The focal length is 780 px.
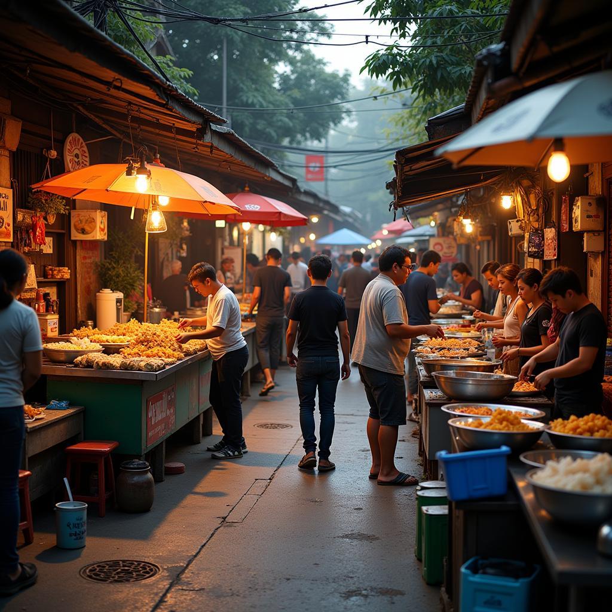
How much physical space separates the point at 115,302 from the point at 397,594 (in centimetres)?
657

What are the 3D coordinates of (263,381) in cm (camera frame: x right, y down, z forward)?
(-86, 153, 1565)

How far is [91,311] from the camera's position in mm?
10570

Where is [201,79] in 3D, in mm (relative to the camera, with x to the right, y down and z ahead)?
(-4063, -8837, 30219)

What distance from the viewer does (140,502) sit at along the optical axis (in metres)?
6.96

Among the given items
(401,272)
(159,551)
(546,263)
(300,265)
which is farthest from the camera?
(300,265)

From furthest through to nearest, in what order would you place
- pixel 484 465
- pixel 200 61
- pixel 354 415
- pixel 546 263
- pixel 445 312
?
1. pixel 200 61
2. pixel 445 312
3. pixel 354 415
4. pixel 546 263
5. pixel 484 465

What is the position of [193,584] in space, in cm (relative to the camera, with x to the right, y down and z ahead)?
(-79, 195, 542)

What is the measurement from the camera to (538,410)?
5.68 m

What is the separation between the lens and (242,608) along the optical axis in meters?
5.04

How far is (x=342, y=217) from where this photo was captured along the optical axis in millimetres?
42312

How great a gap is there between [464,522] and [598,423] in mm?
988

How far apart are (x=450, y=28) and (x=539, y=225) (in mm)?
5604

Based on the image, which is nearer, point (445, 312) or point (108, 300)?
point (108, 300)

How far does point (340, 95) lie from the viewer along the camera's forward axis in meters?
36.9

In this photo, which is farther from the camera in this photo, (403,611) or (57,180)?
(57,180)

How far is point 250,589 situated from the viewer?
5.34 m

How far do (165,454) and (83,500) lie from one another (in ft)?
7.90

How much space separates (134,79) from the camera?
23.0 ft

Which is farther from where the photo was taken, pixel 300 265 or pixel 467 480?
pixel 300 265

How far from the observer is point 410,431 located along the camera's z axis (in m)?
11.1

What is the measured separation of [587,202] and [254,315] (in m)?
9.18

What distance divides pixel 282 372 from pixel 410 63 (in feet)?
22.8
